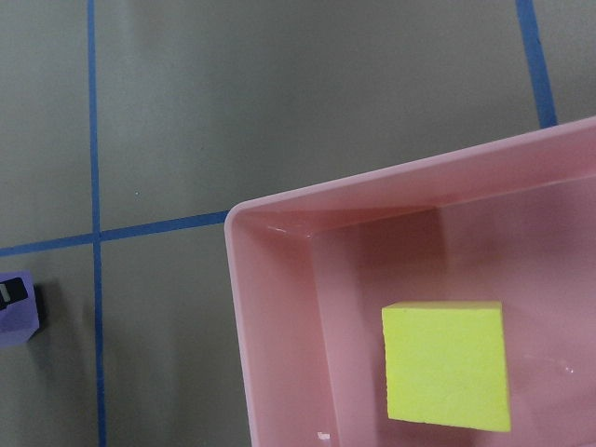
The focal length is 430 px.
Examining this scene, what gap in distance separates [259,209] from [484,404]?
0.522 feet

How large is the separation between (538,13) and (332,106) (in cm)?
15.1

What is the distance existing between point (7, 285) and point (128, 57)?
25.4 cm

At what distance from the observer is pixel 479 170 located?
0.225m

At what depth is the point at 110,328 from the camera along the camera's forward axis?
419 millimetres

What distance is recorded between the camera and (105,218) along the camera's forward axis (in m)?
0.432

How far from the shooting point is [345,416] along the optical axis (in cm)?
31.3

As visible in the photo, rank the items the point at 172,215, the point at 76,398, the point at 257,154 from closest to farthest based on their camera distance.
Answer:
the point at 257,154
the point at 172,215
the point at 76,398

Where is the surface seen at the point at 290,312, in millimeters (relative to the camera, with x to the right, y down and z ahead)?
(-5, 61, 289)

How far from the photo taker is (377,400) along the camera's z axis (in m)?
0.304

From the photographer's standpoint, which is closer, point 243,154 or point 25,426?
point 243,154

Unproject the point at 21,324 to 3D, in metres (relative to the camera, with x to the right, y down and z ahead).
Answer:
(-0.274, 0.102, 0.425)

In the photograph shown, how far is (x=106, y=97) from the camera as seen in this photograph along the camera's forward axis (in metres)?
0.444

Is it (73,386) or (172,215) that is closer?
(172,215)

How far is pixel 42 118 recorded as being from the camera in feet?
1.586

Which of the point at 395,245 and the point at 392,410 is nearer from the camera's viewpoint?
the point at 392,410

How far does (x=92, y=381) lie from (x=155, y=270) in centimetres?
13.4

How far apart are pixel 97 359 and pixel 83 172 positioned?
0.191 metres

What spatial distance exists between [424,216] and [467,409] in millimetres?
127

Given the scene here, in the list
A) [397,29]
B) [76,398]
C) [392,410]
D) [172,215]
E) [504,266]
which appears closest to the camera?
[392,410]

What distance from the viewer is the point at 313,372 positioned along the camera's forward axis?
30.2 cm

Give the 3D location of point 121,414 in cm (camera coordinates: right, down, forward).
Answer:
(-16.7, 18.2, 40.5)

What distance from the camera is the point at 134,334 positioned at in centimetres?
40.6
